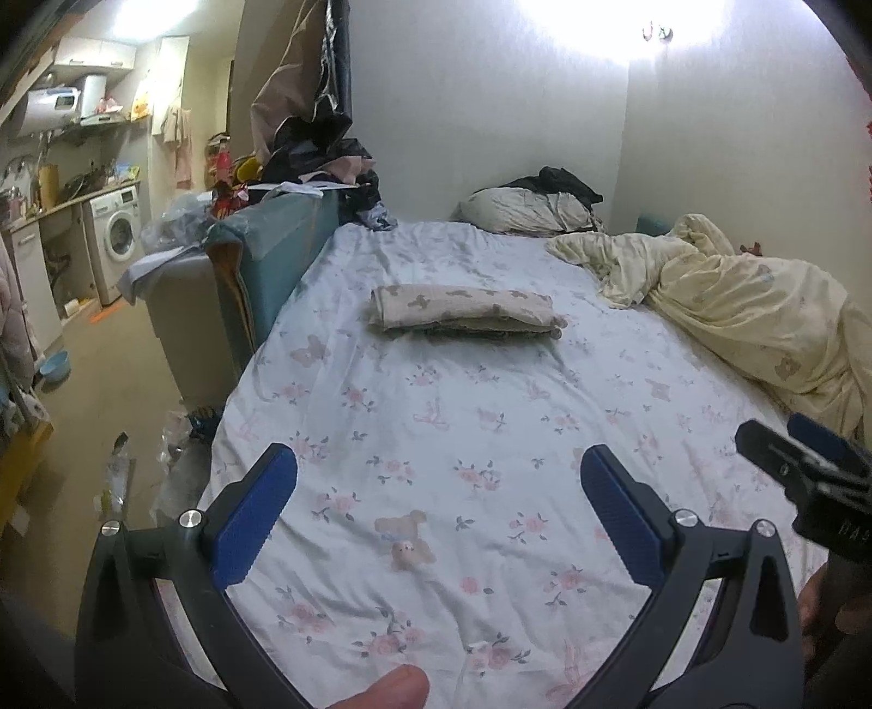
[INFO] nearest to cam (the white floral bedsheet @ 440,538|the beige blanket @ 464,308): the white floral bedsheet
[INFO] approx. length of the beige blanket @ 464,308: 34.0 centimetres
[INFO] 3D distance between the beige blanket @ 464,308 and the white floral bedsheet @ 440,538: 37.4 centimetres
